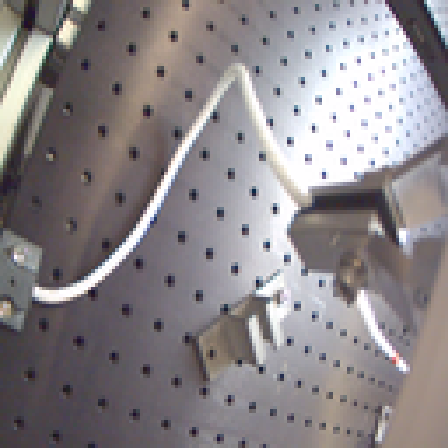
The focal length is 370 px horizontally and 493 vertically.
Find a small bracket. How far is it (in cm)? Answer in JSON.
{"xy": [243, 334], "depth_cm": 26.1}
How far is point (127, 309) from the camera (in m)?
0.247
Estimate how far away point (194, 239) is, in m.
0.262
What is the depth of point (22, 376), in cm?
19.1
